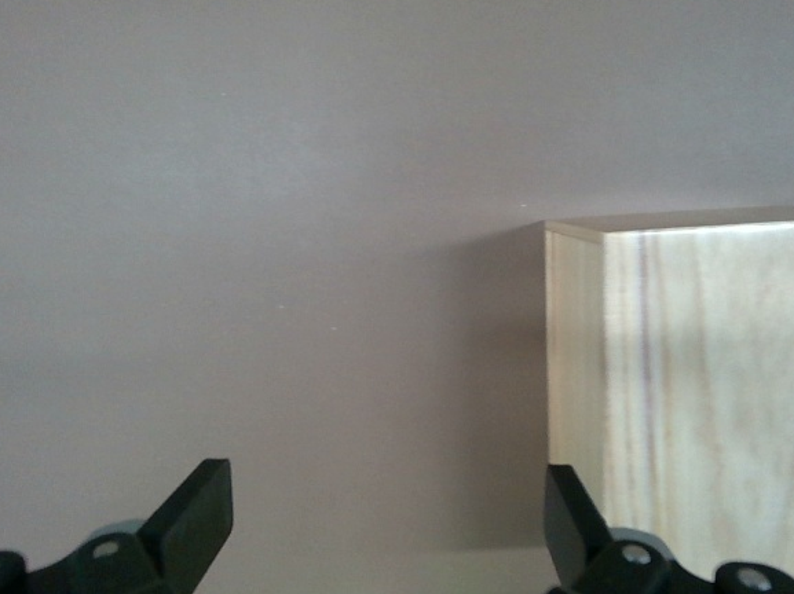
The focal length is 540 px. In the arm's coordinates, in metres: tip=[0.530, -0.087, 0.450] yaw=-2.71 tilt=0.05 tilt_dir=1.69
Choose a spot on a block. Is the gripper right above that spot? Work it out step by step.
Block: pixel (703, 327)
Spot straight below the gripper: (420, 293)
Error right in the picture ≈ 0.222 m
Error up in the picture ≈ -0.002 m
Picture right, in the arm's axes = (cos(yaw), sin(yaw)) = (cos(-2.71), sin(-2.71)) = (-0.908, -0.418)
Picture up, in the arm's axes = (-sin(yaw), cos(yaw)) = (0.418, -0.908)
Move = error right × picture right + error up × picture up = 0.222 × (-0.908, -0.418) + (-0.002) × (0.418, -0.908) = (-0.202, -0.091) m
Goal = tip + move = (0.530, -0.087) + (-0.202, -0.091) = (0.328, -0.178) m
Length of the move = √((-0.202)² + (-0.091)²) = 0.222 m
Lined up (within 0.02 m)? 0.222 ≥ 0.02, so no
